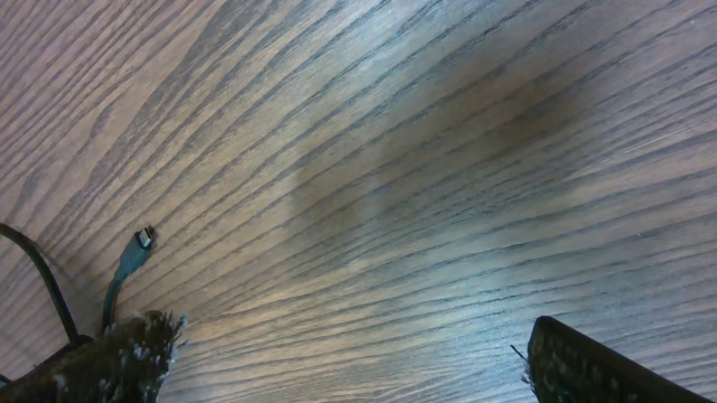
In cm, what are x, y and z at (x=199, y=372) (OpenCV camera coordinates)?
(-9.7, 10.8, 22.6)

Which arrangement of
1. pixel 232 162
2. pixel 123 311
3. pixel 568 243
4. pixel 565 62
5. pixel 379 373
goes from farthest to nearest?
pixel 123 311, pixel 379 373, pixel 232 162, pixel 568 243, pixel 565 62

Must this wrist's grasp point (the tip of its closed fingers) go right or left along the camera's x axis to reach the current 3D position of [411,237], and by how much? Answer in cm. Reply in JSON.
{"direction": "right", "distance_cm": 2.4}

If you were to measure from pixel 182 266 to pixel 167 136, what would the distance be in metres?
0.073

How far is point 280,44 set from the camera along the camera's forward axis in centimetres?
14.0

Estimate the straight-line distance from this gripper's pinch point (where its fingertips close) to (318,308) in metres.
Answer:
0.091

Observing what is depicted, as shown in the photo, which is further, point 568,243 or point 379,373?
point 379,373

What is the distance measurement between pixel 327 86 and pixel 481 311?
0.378 feet

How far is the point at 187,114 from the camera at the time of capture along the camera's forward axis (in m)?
0.162

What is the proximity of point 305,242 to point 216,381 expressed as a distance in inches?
4.95

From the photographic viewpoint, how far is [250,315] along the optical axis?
7.74 inches

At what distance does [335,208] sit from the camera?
0.522 ft

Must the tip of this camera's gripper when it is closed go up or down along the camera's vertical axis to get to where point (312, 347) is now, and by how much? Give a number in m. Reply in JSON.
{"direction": "down", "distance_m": 0.044}

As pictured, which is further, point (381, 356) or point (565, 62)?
point (381, 356)

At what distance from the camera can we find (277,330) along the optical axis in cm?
19.5

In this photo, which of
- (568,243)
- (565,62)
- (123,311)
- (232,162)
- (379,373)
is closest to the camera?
(565,62)

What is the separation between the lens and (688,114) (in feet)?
0.372

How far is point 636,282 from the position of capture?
0.447 feet

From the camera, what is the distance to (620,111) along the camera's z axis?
0.387 ft

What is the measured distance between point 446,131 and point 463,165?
0.047 feet

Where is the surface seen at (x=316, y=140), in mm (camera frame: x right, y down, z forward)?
(-16, -24, 150)

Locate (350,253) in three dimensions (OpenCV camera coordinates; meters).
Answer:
(-0.002, 0.024, 0.165)

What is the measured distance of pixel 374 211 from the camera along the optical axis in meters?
0.154

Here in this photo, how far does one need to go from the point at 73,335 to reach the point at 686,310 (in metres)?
0.336

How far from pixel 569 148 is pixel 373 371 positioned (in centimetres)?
13.9

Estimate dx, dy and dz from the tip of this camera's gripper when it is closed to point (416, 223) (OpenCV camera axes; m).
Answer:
(0.026, -0.025, 0.057)

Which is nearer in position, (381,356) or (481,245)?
(481,245)
